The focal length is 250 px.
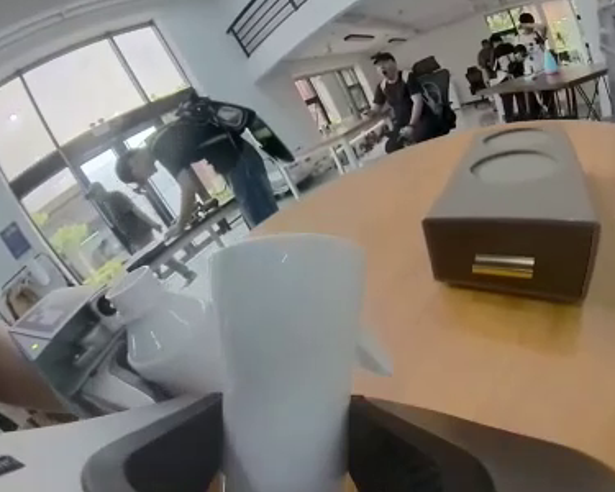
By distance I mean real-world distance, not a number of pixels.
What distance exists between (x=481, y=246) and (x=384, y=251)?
0.548ft

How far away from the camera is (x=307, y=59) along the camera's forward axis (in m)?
6.380

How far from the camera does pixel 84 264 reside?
3444mm

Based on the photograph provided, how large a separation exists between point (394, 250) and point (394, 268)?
0.042m

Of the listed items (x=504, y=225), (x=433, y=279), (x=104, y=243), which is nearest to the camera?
(x=504, y=225)

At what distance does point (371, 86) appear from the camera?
8.161 meters

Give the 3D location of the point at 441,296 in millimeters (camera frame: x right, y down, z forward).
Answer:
(134, 48, 228)

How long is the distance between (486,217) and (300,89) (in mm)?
8160

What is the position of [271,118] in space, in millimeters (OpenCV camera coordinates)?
(-879, -3261, 5967)

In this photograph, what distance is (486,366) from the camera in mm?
149

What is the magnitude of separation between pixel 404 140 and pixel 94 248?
5.227m

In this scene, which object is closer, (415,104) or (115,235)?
(415,104)

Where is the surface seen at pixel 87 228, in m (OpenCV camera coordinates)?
(-3.969, -0.403, 3.544)

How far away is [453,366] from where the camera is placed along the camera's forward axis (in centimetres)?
16.2

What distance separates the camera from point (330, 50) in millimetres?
5700

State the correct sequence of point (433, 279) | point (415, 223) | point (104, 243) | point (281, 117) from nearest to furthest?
point (433, 279)
point (415, 223)
point (104, 243)
point (281, 117)

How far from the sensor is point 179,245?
1591 millimetres

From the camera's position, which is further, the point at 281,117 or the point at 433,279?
the point at 281,117

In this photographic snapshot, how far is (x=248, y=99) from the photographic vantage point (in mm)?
5539

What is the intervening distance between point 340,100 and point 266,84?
3061 millimetres

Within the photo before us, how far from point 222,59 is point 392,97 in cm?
466.3

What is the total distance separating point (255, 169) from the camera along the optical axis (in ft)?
5.720

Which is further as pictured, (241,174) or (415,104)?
(415,104)
